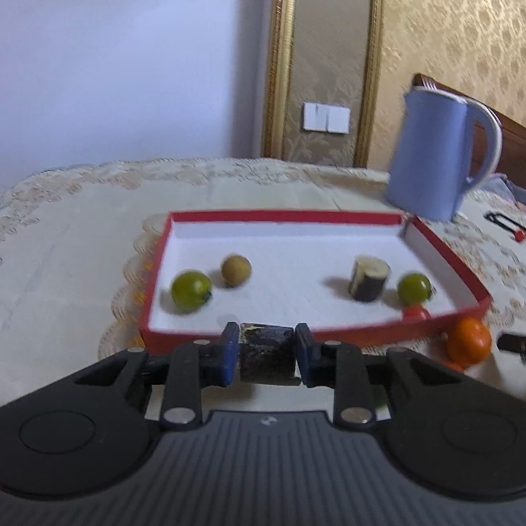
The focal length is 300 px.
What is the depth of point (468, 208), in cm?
56.6
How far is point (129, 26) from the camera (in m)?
0.632
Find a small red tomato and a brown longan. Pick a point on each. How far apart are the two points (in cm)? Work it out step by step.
Small red tomato: at (415, 311), depth ~ 22.9 cm
Brown longan: at (236, 270), depth ~ 26.2 cm
Offset across the image ~ 15.6 cm
Depth offset = 26.2 - 22.9 = 3.3 cm
Distance = sqrt(offset across the image**2 + depth offset**2) = sqrt(15.6**2 + 3.3**2) = 15.9 cm
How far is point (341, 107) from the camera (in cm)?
88.9
